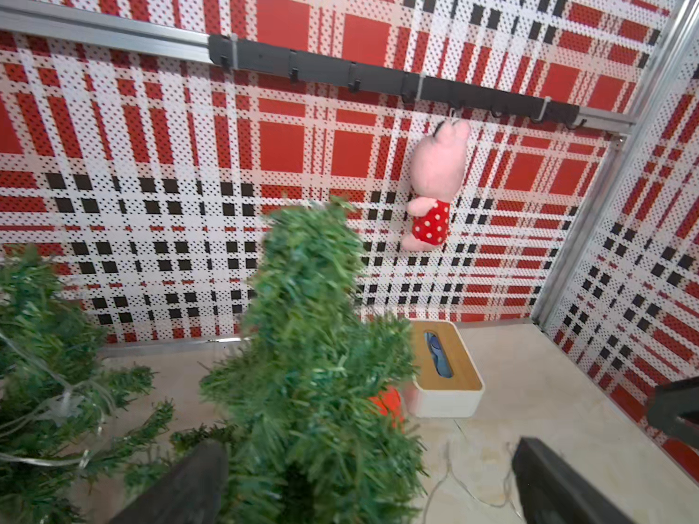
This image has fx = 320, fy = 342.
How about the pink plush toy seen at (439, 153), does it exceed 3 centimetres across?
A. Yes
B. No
A
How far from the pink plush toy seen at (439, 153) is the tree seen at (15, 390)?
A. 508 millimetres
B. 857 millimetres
A
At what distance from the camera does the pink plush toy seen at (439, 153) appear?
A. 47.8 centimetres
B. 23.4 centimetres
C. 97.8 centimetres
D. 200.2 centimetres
A
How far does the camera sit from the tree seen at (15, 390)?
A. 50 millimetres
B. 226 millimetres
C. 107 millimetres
B
